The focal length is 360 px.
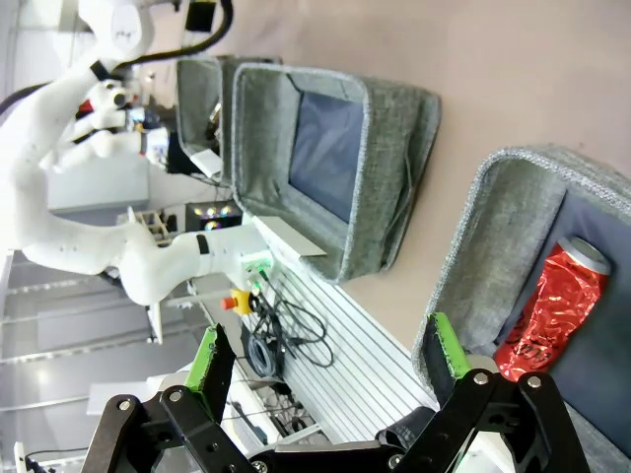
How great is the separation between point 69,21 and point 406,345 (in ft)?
19.249

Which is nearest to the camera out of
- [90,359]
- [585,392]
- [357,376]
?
[585,392]

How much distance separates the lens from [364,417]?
736 mm

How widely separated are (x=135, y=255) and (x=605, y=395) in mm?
830

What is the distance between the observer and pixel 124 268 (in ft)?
2.364

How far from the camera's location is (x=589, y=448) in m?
0.223

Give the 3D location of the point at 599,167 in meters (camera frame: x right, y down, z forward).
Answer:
(0.219, -0.058, 0.211)

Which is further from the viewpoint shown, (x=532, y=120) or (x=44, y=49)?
(x=44, y=49)

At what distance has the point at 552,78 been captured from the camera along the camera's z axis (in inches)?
9.44

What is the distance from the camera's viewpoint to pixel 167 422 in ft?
0.295

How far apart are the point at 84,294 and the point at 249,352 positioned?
370.4 cm

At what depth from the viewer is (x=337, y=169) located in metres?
0.491

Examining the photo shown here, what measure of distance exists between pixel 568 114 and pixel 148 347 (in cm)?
404.2

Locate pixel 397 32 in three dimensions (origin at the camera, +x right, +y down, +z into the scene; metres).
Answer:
(0.097, -0.248, 0.367)

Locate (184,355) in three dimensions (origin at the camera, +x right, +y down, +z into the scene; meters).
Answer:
(-1.403, 1.208, 3.587)

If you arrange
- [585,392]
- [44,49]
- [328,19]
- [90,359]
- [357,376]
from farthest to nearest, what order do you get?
1. [44,49]
2. [90,359]
3. [357,376]
4. [328,19]
5. [585,392]

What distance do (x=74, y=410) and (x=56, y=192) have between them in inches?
125.79

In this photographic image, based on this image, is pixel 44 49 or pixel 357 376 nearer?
pixel 357 376

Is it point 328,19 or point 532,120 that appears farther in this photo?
point 328,19

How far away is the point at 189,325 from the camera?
388.0cm

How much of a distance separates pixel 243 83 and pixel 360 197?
0.289 meters

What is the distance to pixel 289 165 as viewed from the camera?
574 millimetres

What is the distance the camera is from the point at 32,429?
229.9cm
